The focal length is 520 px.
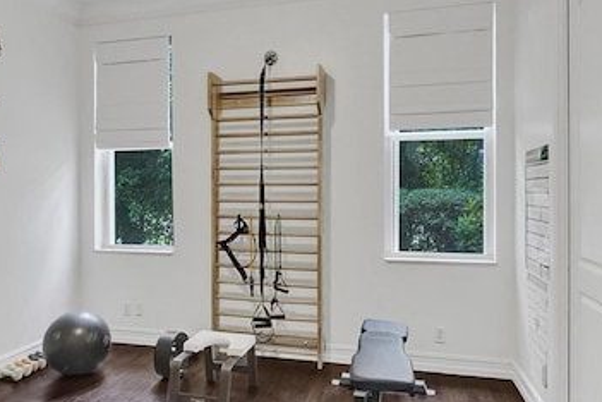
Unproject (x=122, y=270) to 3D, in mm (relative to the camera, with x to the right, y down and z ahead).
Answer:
(-1590, 615, 4504)

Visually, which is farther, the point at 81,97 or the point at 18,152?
the point at 81,97

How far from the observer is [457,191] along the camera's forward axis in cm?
408

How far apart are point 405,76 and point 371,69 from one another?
0.26 meters

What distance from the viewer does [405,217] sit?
4.15 meters

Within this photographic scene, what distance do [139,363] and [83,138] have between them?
2066mm

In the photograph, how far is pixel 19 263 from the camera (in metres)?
3.87

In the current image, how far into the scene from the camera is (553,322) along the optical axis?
2867 millimetres

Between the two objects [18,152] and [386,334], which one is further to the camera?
[18,152]

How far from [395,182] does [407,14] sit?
1.27m

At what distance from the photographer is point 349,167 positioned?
4096 millimetres

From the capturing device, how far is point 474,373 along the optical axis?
3.93 metres

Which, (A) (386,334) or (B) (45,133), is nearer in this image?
(A) (386,334)

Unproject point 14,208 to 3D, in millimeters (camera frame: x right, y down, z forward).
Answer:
(-2201, 59, 3819)

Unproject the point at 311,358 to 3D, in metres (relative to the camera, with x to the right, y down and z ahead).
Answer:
(0.07, 1.23, 4.15)

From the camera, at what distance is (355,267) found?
4.09 metres

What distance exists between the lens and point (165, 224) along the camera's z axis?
454cm

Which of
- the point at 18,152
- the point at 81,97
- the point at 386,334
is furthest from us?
the point at 81,97

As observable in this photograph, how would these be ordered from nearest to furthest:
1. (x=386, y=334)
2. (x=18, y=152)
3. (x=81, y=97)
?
(x=386, y=334)
(x=18, y=152)
(x=81, y=97)

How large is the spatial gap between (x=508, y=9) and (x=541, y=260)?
1863 mm

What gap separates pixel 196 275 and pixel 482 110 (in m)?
2.58

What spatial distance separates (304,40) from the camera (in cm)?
416

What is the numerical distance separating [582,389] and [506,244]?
1.41 m
